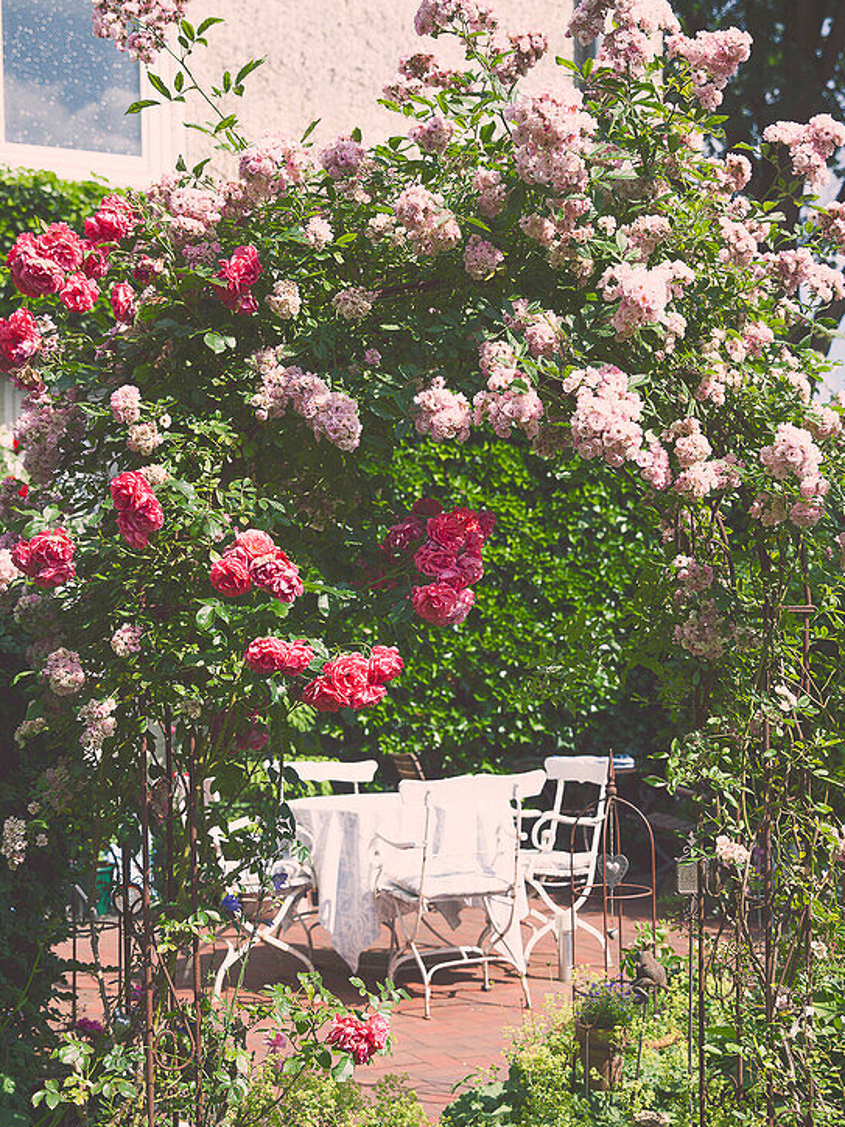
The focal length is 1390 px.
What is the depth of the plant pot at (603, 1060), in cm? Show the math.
Edge pixels: (599, 1028), (599, 1090)
Real size: about 19.9 cm
Apparent size = 1090 - 1028 = 62 px
Depth = focal length * real size / apparent size = 1390 * 19.9 / 62 = 446.1 cm
